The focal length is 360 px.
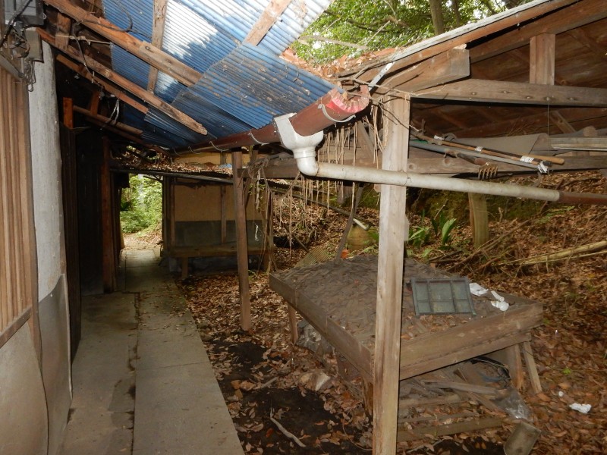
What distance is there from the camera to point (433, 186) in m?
3.24

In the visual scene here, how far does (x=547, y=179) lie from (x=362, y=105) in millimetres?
9727

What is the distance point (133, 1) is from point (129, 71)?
5.75 ft

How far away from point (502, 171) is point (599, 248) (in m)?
5.14

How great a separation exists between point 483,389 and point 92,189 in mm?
9250

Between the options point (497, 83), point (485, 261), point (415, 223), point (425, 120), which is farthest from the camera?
point (415, 223)

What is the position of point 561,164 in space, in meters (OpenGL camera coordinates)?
(2.80, 0.69, -3.93)

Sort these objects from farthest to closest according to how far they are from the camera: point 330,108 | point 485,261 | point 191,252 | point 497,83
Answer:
point 191,252 → point 485,261 → point 497,83 → point 330,108

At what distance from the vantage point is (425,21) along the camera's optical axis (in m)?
12.5

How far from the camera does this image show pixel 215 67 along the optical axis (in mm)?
2939

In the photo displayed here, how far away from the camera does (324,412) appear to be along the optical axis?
15.3 ft

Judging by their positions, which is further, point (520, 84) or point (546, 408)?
point (546, 408)

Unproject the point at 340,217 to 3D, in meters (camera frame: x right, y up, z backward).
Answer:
(1.62, 0.45, -15.95)

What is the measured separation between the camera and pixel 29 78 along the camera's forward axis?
3.27m

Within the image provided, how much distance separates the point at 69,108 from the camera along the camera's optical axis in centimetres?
614

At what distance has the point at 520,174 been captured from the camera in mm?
5062

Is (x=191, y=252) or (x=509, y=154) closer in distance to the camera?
(x=509, y=154)

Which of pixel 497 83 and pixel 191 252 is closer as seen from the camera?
pixel 497 83

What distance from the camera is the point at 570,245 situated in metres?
8.51

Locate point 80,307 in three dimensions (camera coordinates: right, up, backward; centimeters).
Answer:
(-403, -144, -652)

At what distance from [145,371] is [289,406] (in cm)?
228

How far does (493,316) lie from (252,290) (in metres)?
6.33

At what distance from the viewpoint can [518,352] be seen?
4.84 meters
